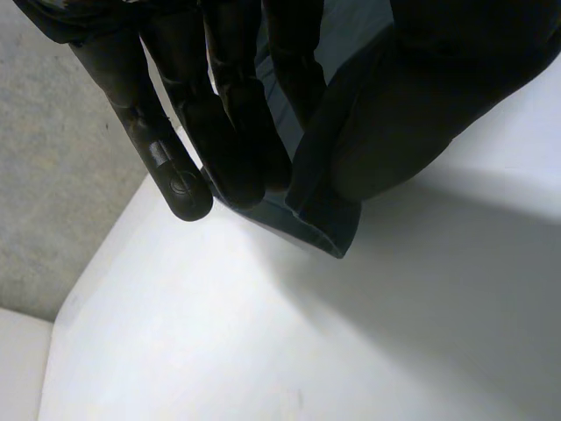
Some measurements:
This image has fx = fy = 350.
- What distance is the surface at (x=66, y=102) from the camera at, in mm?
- 553 millimeters.
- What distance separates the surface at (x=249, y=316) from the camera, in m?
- 0.206 meters.
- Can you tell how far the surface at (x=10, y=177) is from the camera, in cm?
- 54.7 centimeters.
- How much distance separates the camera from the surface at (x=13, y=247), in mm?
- 575 millimeters.
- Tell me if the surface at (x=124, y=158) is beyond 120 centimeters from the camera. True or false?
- False.
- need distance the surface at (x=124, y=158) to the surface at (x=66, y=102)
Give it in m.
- 0.122 meters.
